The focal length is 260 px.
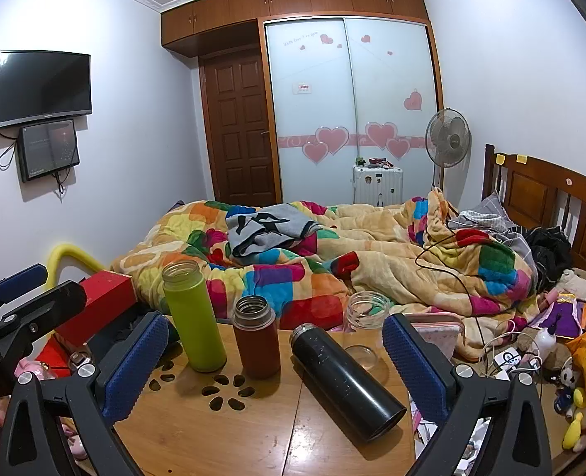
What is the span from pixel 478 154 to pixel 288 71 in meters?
1.67

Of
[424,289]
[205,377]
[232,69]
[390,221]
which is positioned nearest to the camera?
[205,377]

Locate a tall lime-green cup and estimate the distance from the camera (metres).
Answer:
[194, 316], 0.321 metres

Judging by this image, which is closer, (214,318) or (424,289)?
(214,318)

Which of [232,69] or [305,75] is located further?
[232,69]

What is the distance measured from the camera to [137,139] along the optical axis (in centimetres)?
168.3

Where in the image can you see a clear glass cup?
[364, 326]

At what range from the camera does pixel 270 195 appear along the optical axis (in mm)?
2926

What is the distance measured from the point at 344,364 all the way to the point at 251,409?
14.6cm

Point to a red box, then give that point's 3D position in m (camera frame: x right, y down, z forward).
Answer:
(104, 301), at (-0.521, 0.176, 0.557)

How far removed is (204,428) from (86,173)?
5.376 ft

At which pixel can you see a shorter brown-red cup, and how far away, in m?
(257,336), 0.316 m

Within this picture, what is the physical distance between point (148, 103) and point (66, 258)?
1.49 m

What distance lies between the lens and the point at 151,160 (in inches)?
74.90

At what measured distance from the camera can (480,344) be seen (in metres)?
0.52

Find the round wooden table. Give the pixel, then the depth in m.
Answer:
(237, 446), 0.237 m

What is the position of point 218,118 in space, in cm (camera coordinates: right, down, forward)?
(-84.1, -139.6, 265.5)

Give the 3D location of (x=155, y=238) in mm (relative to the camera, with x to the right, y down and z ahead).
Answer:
(-596, 0, 1001)

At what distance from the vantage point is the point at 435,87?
1.74m

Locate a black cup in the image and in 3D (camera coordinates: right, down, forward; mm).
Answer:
[347, 382], at (71, 178, 278)

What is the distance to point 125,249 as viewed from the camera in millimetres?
1597

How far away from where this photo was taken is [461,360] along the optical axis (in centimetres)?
52.0

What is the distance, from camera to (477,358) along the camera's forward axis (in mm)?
499
